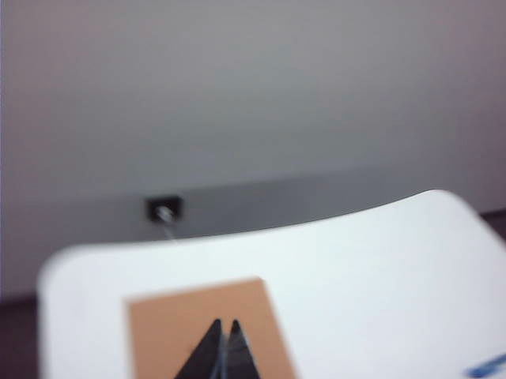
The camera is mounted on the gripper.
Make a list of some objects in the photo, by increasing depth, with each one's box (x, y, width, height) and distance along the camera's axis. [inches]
brown cardboard square: [129, 279, 167, 100]; 16.9 in
black power outlet: [145, 195, 38, 28]; 38.2 in

